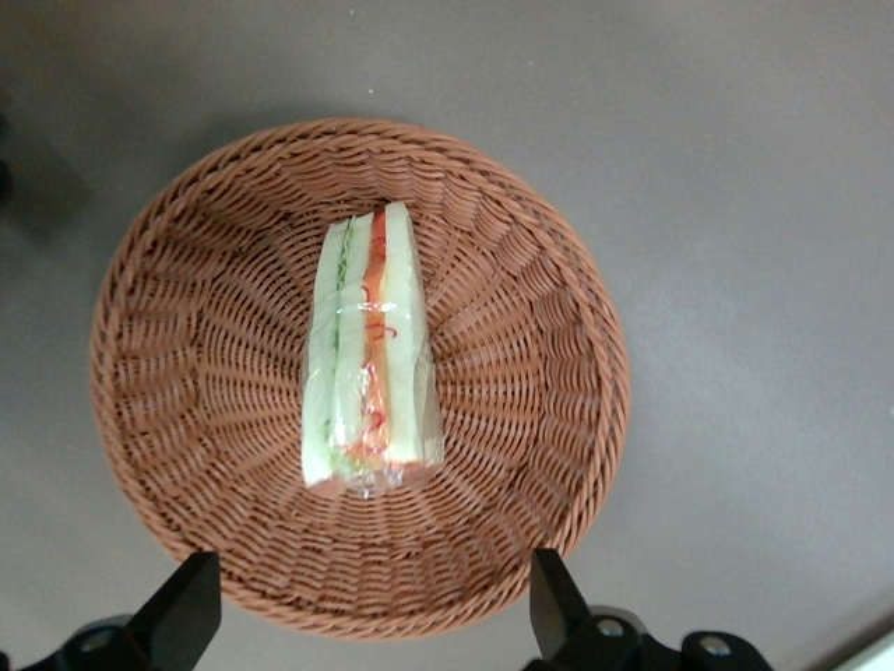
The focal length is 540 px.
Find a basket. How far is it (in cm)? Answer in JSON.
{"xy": [197, 343], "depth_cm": 33.2}
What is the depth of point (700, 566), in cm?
36.1
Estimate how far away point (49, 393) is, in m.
0.359
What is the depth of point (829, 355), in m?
0.326
